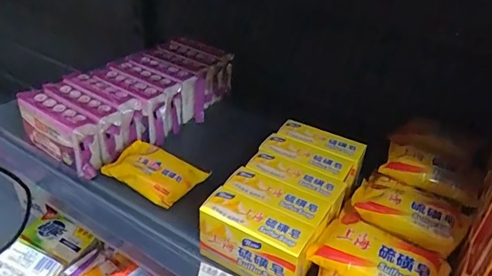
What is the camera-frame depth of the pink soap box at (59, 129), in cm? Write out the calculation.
Edge pixels: (17, 100), (100, 158)
Actual size across the line of sight ≈ 12.3 cm
Size in the image = √((100 − 17)² + (158 − 100)²) = 101 px
Focal length ≈ 410 px
Distance = focal length × actual size / size in the image = 410 × 12.3 / 101 = 49.9 cm
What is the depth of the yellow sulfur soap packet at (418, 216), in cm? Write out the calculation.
Edge pixels: (356, 189), (464, 237)
Actual size across the line of sight ≈ 11.7 cm
Size in the image = √((464 − 356)² + (237 − 189)²) = 118 px
Distance = focal length × actual size / size in the image = 410 × 11.7 / 118 = 40.7 cm
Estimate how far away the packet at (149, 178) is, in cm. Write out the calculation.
Edge pixels: (100, 170), (210, 173)
Actual size across the line of sight ≈ 12.9 cm
Size in the image = √((210 − 100)² + (173 − 170)²) = 110 px
Distance = focal length × actual size / size in the image = 410 × 12.9 / 110 = 48.1 cm
